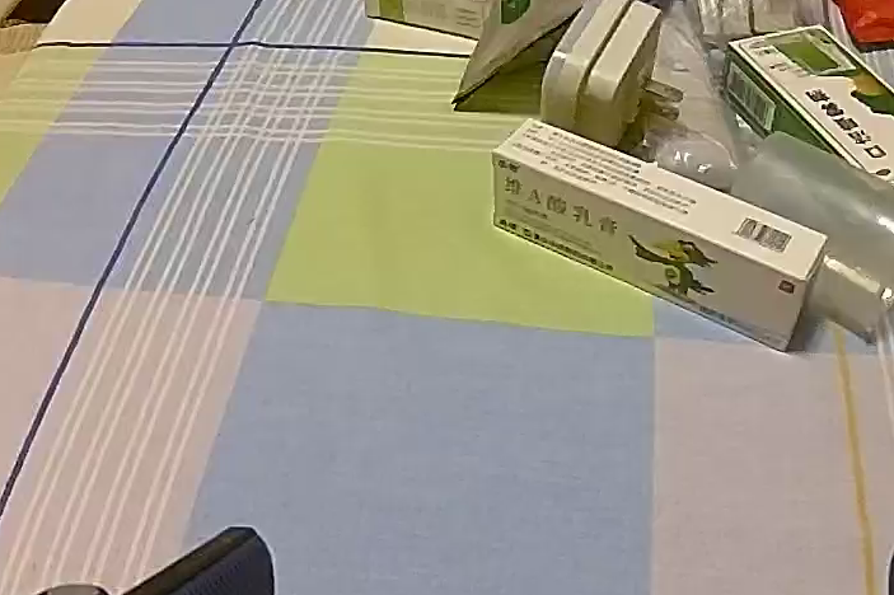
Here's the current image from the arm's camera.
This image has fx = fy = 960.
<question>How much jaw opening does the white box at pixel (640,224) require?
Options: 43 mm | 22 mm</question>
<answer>43 mm</answer>
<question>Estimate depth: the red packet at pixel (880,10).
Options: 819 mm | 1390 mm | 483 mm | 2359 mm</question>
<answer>483 mm</answer>
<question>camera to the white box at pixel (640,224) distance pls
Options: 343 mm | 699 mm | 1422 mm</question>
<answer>343 mm</answer>
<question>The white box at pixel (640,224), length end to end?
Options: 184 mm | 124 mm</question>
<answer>124 mm</answer>
